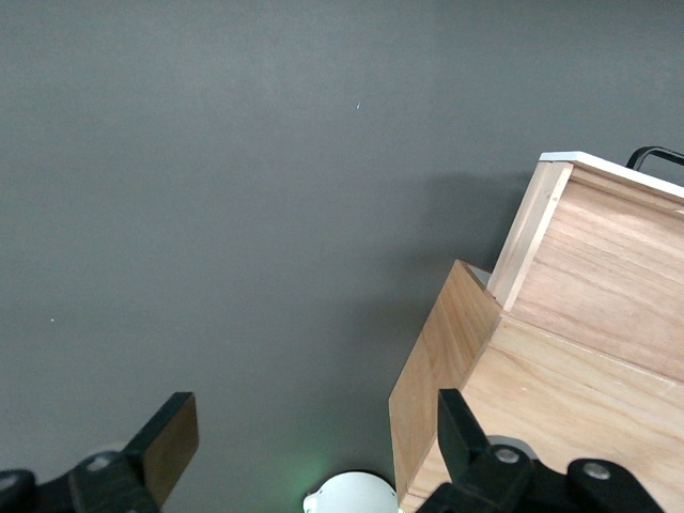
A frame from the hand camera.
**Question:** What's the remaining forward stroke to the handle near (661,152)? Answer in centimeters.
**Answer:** 26.5 centimeters

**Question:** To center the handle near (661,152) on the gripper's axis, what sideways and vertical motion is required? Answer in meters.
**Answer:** 0.329 meters right, then 0.150 meters up

